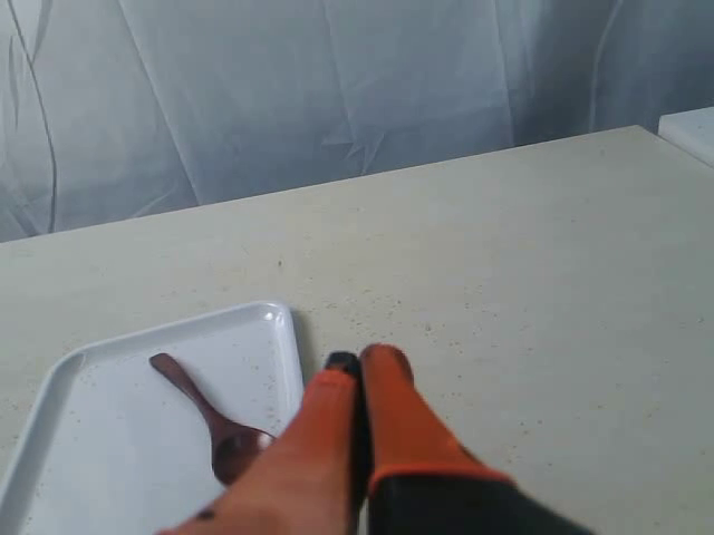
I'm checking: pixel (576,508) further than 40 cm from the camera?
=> no
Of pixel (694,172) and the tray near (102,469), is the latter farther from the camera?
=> no
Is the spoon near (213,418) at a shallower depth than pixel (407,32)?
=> yes
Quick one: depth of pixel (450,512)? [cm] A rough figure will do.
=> 6 cm
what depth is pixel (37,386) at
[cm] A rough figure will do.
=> 44 cm
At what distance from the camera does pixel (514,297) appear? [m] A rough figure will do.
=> 0.44 m
